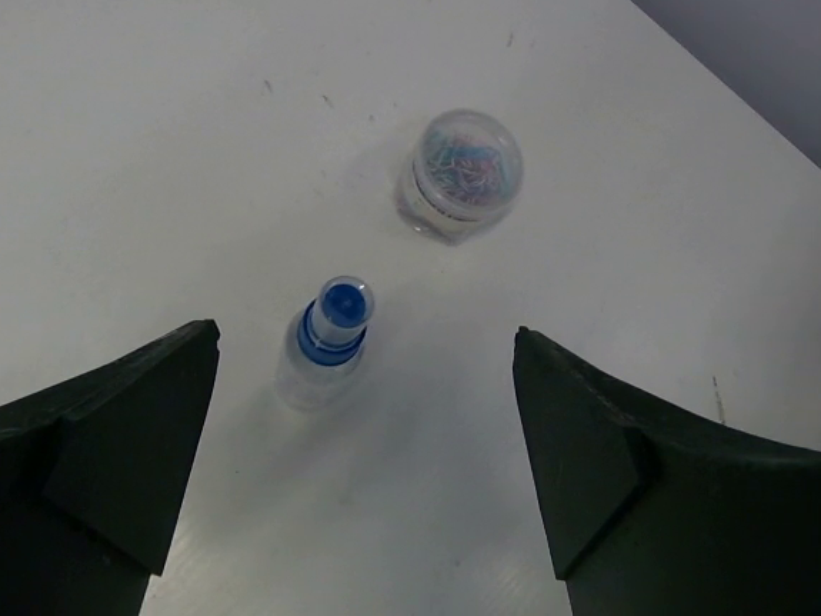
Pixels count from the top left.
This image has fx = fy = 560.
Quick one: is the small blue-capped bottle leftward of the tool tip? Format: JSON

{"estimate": true}

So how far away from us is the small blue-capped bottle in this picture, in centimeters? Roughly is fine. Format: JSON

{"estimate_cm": 18}

